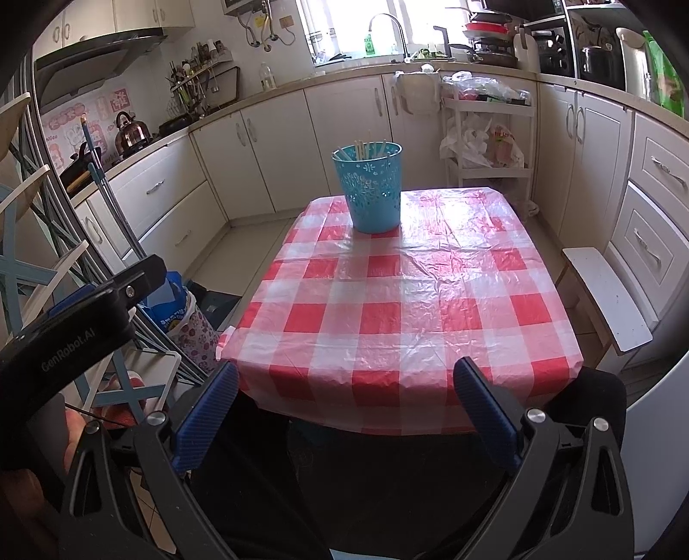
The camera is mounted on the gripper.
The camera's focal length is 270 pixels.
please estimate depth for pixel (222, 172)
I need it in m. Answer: 1.358
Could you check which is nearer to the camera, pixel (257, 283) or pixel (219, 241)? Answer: pixel (257, 283)
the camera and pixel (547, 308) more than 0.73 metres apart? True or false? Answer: False.
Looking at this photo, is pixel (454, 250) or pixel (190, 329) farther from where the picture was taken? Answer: pixel (190, 329)
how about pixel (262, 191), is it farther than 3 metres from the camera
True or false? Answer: False.
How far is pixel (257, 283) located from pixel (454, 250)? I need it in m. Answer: 0.963
